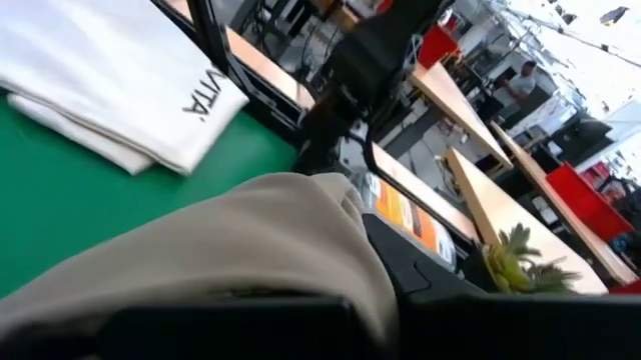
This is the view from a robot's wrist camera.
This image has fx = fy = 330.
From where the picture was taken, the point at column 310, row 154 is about 0.360 metres away.
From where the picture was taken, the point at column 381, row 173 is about 0.474 metres away.
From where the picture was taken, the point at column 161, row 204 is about 0.231 metres away.
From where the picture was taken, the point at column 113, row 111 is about 0.241 metres away.
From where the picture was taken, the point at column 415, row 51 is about 0.313 metres away.
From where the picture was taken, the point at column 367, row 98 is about 0.337 metres away.
